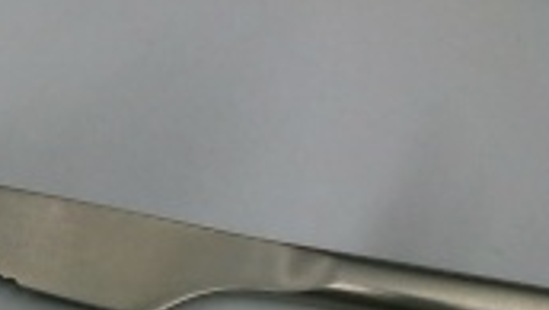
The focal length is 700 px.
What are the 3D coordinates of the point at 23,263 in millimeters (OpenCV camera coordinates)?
(-51, 22, 141)

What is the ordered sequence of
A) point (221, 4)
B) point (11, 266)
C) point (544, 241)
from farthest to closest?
point (221, 4), point (544, 241), point (11, 266)

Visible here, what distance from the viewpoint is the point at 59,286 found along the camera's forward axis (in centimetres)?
13.9

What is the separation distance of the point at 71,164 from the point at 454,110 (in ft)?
0.313

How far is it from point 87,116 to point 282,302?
0.063m

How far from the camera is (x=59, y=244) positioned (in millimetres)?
144

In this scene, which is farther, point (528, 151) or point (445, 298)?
point (528, 151)

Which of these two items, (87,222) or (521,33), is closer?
(87,222)

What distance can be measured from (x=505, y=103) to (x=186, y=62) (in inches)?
3.27

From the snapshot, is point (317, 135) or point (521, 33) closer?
point (317, 135)

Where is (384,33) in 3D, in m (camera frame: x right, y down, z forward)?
(0.030, -0.034, 0.191)

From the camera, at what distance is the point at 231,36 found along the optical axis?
0.183 m

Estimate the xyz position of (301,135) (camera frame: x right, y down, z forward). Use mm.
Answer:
(6, -5, 169)

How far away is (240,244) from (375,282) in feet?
0.094

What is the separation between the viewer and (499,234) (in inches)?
6.38

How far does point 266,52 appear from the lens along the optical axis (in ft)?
0.596

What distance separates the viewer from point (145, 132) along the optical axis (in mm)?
164

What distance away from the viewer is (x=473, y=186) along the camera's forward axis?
6.60 inches

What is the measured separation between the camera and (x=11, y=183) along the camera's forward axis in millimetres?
152

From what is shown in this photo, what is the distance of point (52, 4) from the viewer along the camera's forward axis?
181 mm

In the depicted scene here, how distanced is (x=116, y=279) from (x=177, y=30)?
0.071 meters

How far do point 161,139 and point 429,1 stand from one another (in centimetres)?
9.0

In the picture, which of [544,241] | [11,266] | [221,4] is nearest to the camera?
[11,266]
